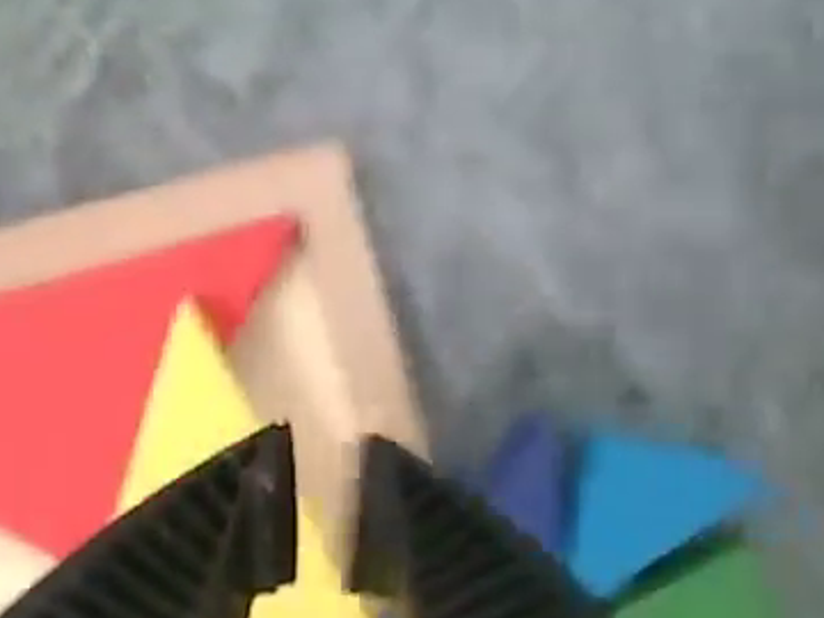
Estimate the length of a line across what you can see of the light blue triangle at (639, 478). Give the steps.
Physical size ≈ 2.4 cm
Opposite edges: (611, 432), (680, 545)
Size in the image = √((680 - 611)² + (545 - 432)²) = 132 px
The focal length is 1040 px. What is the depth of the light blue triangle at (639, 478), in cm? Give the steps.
Distance = focal length · physical size / size in the image = 1040 · 2.4 / 132 = 18.9 cm
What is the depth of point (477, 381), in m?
0.188
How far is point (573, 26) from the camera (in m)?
0.181
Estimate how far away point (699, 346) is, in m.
0.191
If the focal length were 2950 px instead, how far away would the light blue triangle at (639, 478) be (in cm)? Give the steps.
Distance = focal length · physical size / size in the image = 2950 · 2.4 / 132 = 53.6 cm
